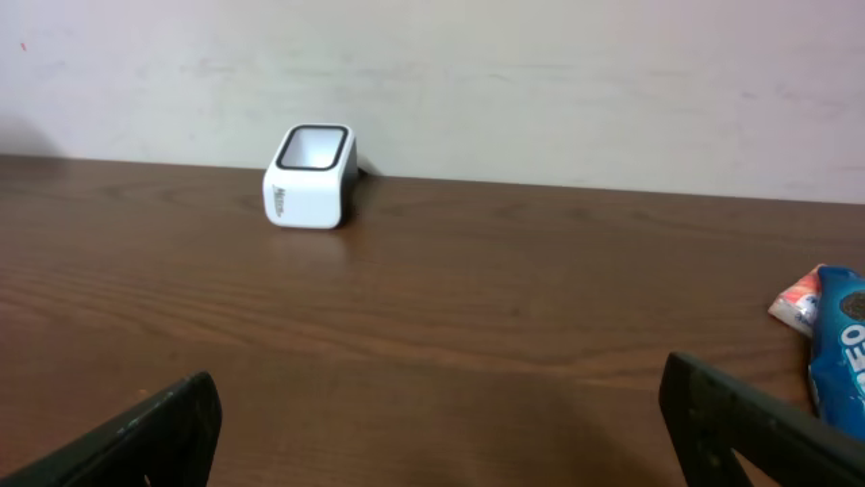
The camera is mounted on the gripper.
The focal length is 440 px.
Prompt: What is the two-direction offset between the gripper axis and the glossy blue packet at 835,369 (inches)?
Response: You'd move 10.6 in to the right and 4.9 in down.

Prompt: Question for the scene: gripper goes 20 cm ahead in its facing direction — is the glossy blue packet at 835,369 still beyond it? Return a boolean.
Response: false

